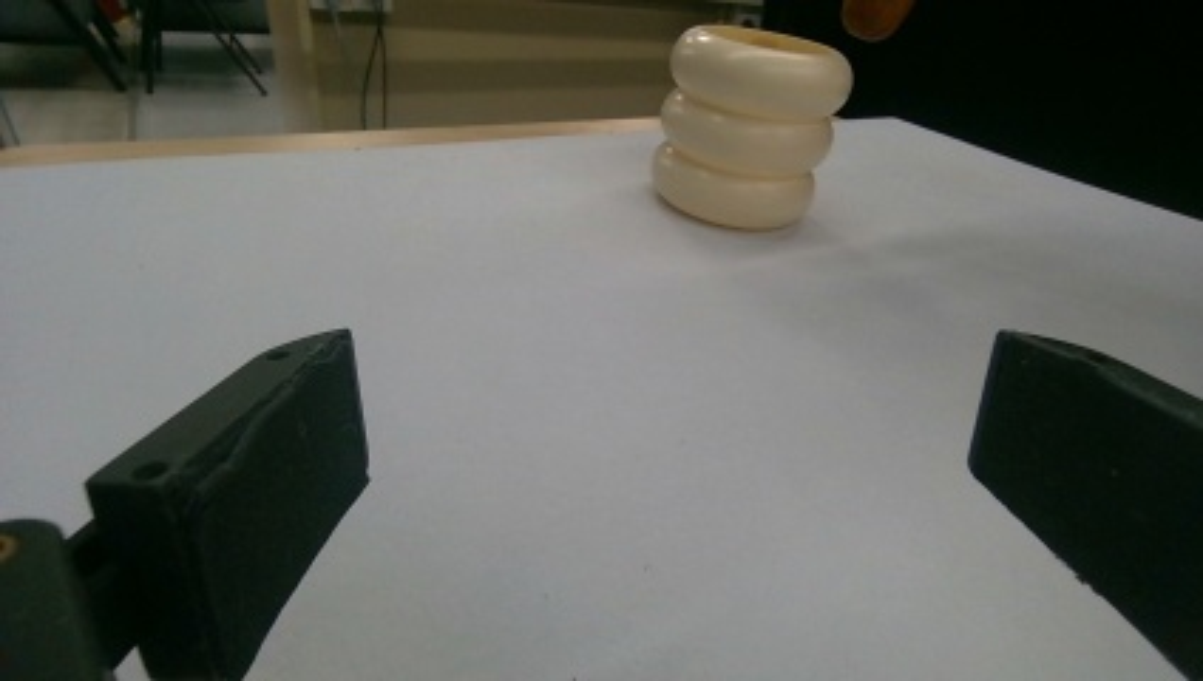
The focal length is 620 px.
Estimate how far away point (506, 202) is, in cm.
36.5
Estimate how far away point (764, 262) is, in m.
0.341
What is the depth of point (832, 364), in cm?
26.6
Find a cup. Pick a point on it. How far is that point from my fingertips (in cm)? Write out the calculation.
Where the fingertips would meet: pixel (656, 352), depth ≈ 11.2 cm
Cup: pixel (753, 129), depth ≈ 33.5 cm
Ahead = object depth - fingertip depth = 33.5 - 11.2 = 22.3 cm
Right of the fingertips ≈ 7.3 cm
Down from the fingertips ≈ -11.7 cm
Total distance = √(ahead² + right² + down²) = √(22.3² + 7.3² + (-11.7)²) = 26.2 cm
